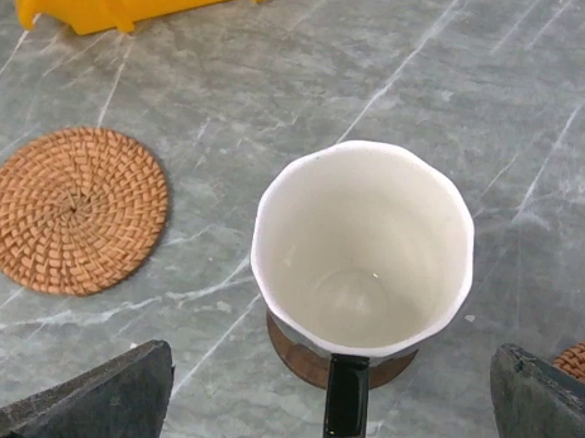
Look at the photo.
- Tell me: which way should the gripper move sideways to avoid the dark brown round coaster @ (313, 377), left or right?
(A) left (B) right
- B
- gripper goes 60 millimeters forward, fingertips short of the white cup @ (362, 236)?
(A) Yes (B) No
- A
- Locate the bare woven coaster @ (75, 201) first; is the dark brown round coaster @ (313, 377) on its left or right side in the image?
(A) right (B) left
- A
